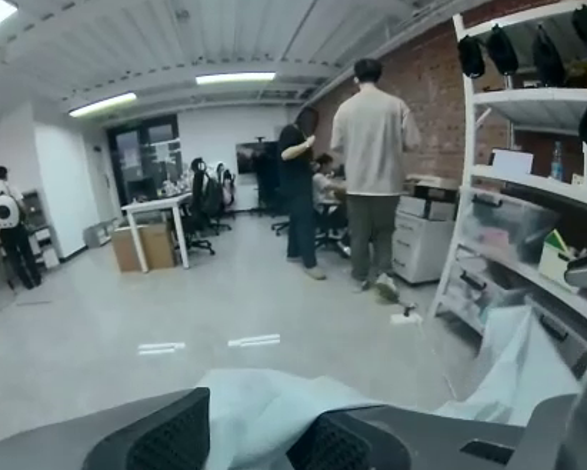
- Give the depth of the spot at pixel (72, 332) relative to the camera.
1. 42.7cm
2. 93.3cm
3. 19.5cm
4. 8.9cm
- 2
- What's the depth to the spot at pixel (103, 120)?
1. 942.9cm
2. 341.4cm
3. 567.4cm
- 2
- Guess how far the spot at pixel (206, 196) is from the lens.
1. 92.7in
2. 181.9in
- 1
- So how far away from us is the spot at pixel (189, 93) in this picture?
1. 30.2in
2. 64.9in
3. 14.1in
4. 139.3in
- 4
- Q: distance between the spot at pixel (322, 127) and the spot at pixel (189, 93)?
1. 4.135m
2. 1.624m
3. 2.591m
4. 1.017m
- 3
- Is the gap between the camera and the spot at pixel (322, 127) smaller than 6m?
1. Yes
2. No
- 1
